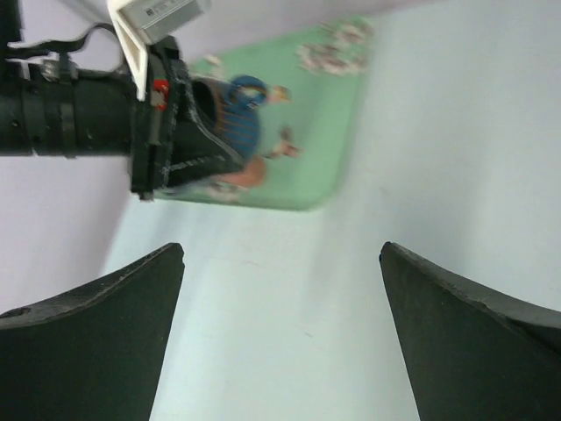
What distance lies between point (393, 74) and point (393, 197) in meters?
0.172

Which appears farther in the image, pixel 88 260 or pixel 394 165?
pixel 88 260

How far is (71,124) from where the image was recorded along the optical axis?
0.217 m

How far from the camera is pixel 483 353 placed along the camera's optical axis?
0.073 metres

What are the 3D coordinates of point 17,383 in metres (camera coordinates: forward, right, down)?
(0.060, -0.047, 0.030)

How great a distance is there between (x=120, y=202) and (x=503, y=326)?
0.827m

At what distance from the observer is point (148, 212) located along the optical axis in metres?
0.661

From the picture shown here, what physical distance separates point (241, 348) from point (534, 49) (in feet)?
1.575

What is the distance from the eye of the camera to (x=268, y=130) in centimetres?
54.0

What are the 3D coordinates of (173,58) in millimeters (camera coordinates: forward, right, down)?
(235, -76, -107)

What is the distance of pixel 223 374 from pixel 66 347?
422 millimetres

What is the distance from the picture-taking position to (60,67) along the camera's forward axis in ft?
0.705

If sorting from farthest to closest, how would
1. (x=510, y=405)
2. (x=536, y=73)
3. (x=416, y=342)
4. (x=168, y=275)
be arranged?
(x=536, y=73) → (x=168, y=275) → (x=416, y=342) → (x=510, y=405)

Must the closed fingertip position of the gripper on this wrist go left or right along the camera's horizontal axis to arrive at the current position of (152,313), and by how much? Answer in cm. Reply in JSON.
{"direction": "left", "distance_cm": 4.4}

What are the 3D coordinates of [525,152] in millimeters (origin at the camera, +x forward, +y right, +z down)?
(331, 236, -59)

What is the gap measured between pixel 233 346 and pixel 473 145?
0.377 m

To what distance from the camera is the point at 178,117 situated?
0.250m

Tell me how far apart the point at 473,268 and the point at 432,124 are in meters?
0.171

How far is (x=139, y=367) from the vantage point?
0.347 feet

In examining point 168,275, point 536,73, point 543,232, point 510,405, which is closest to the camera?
point 510,405

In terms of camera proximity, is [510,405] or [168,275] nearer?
[510,405]

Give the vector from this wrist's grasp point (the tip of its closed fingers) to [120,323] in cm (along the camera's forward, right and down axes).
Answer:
(-5.5, -4.4, 1.4)

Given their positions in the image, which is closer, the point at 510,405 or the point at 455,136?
the point at 510,405

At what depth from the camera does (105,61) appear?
719 mm

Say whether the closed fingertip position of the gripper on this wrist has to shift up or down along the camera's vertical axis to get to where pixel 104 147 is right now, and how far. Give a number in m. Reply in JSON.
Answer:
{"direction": "up", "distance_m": 0.062}

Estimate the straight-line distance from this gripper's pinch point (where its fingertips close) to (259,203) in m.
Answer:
0.357

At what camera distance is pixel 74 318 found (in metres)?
0.074
